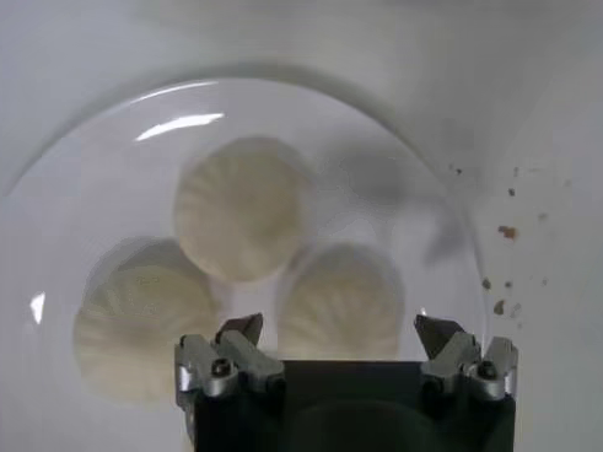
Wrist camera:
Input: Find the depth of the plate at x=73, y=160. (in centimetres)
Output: Approx. 23.9 cm
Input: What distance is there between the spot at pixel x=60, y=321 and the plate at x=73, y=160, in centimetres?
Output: Approx. 9.7 cm
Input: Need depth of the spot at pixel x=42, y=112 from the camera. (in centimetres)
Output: Approx. 26.2 cm
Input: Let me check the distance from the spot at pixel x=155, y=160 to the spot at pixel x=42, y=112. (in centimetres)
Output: Approx. 8.1 cm
